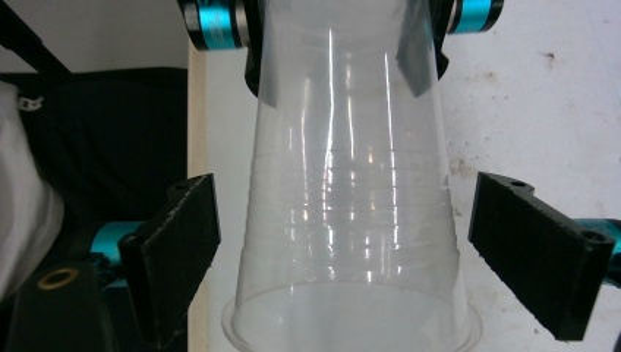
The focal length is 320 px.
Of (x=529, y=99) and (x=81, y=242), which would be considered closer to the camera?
(x=81, y=242)

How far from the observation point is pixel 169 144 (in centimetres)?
38.5

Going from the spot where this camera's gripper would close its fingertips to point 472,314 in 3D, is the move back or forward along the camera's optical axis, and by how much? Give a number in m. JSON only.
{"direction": "forward", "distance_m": 0.078}

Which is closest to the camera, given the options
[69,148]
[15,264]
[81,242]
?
[81,242]

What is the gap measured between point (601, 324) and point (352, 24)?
0.766 ft

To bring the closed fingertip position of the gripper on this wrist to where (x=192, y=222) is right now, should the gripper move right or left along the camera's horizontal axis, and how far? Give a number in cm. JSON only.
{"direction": "left", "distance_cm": 3.9}

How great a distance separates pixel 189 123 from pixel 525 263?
0.704 ft

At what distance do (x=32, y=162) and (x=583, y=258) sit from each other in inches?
17.72

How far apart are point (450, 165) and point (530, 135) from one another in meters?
0.06

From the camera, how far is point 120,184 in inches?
14.55

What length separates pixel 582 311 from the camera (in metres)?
0.07

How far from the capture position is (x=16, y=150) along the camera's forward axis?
1.094ft

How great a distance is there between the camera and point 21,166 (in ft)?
1.08

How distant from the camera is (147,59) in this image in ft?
3.30

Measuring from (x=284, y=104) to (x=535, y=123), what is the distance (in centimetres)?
21.7

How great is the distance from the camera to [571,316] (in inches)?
2.60

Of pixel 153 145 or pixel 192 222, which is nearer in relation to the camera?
pixel 192 222

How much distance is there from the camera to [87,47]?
1032mm

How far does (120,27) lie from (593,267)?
4.282 feet

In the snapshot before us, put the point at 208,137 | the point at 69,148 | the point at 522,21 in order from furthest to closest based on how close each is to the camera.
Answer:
the point at 69,148
the point at 522,21
the point at 208,137

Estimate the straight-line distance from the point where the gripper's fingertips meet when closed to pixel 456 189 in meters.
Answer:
0.13

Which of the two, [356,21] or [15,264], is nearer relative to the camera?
[356,21]

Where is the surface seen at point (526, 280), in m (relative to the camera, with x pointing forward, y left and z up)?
(0.077, -0.053, -0.025)

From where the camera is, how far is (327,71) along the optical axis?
0.278 ft

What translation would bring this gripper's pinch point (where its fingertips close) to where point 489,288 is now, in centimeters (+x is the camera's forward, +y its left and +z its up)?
(8.4, -10.3, -6.1)

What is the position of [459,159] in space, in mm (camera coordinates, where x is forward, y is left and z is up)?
(218, -103, 12)

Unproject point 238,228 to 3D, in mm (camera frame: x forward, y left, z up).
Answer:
(207, 46, -33)
